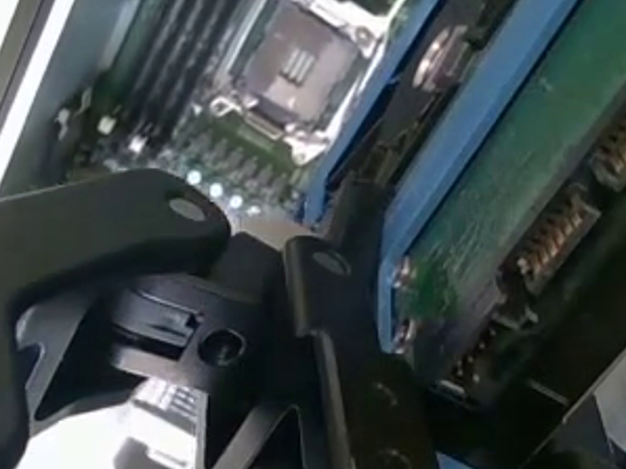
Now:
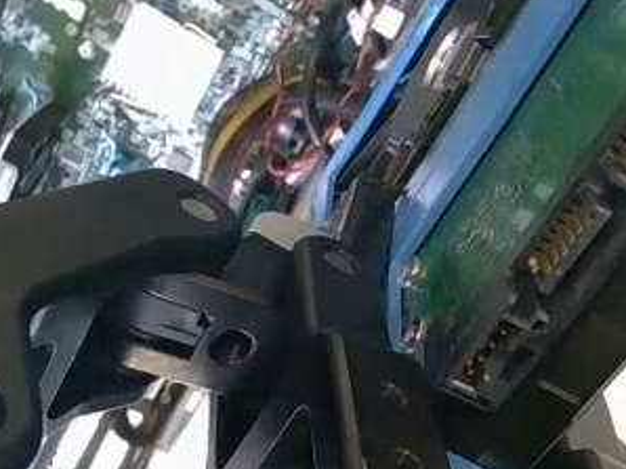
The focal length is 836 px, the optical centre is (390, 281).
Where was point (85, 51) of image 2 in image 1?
hidden
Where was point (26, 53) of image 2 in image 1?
hidden
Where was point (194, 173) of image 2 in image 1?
hidden
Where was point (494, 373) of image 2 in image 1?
moved
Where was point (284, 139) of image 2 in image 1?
out of view
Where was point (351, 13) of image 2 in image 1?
out of view
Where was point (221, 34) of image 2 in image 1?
hidden
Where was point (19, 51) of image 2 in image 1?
hidden
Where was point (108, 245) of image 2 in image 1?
on the gripper
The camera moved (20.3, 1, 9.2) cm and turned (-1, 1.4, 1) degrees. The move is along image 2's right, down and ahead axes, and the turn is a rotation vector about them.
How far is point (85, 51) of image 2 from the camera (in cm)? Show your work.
In image 1: hidden, so can't triangulate
Estimated depth ≈ 40.2 cm
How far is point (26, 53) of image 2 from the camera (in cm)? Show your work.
In image 1: hidden, so can't triangulate
Estimated depth ≈ 40.5 cm
